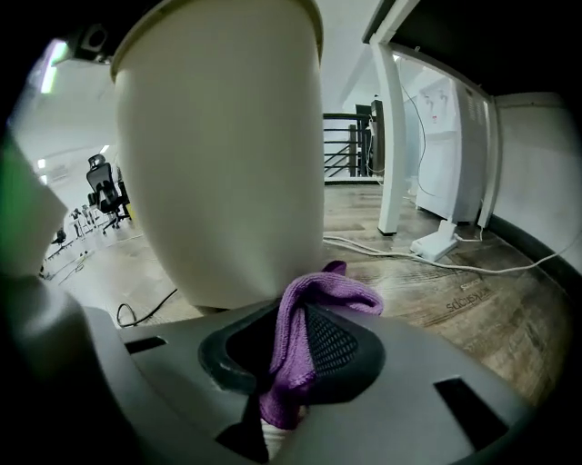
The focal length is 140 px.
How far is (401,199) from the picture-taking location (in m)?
0.378

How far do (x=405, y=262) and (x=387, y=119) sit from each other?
0.427 metres

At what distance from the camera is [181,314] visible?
8.27 inches

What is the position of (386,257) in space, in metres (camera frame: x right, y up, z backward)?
(0.256, -0.064, -0.332)

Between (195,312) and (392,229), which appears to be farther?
(392,229)

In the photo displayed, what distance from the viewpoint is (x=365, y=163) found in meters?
1.799

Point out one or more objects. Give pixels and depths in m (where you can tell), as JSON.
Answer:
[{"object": "cloth", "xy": [289, 343]}, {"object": "white table leg", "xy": [390, 136], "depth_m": 0.313}]

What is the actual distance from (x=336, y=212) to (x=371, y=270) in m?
0.451

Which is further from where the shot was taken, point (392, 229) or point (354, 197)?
point (354, 197)

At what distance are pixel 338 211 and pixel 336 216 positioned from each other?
9.6 cm

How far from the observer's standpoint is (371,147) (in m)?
1.689

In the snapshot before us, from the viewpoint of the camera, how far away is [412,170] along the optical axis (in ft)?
9.135

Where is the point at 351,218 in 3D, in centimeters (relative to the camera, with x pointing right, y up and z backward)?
(27.3, 7.4, -61.7)

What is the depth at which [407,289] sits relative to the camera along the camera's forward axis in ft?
0.743

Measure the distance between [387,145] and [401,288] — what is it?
413 mm

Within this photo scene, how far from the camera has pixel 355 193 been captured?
114.8cm

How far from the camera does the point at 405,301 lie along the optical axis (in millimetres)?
203

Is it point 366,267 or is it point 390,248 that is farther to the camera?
point 390,248
